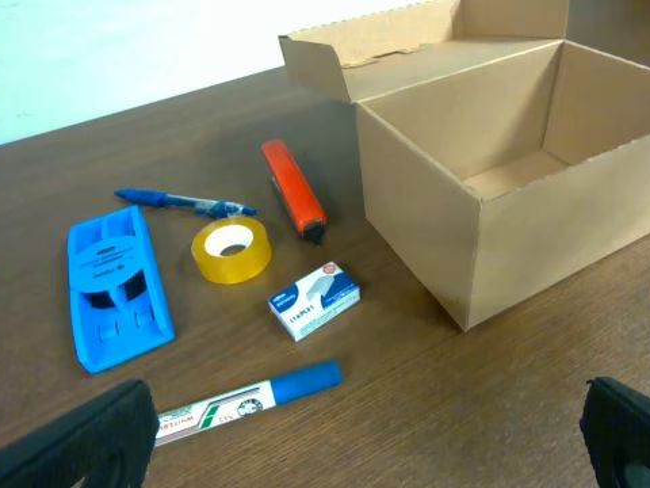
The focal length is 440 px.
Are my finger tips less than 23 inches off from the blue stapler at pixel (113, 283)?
yes
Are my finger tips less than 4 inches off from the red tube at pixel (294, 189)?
no
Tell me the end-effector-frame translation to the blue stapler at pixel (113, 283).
left by 6.7 inches, down by 3.0 inches, forward by 6.9 inches
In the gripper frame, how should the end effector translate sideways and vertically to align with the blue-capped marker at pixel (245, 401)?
left by 2.7 inches, down by 4.2 inches
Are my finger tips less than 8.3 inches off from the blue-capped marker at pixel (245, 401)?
yes
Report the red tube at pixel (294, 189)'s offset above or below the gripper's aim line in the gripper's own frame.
down by 1.5 inches
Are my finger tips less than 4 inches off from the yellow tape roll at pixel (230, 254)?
no
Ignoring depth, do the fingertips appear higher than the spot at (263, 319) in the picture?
no
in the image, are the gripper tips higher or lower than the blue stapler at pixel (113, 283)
lower
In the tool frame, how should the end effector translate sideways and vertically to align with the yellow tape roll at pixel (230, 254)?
left by 4.2 inches, down by 3.0 inches
